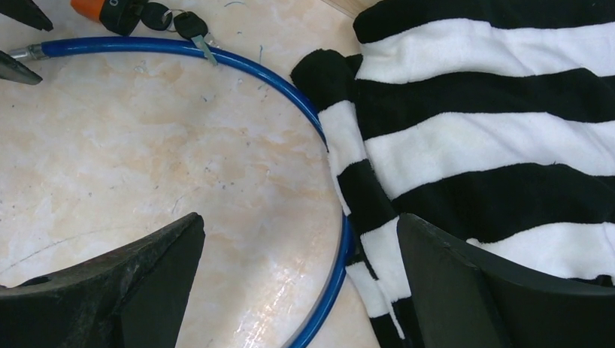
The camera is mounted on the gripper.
Depth of the spot at pixel (500, 147) from the viewer (mm)? Leave out the unit. 265
Looking at this photo, what's the depth of the spot at pixel (366, 25) (mm)? Leave out the unit. 272
Depth to the spot at pixel (30, 244), please. I need it in mm. Leave out the unit. 251
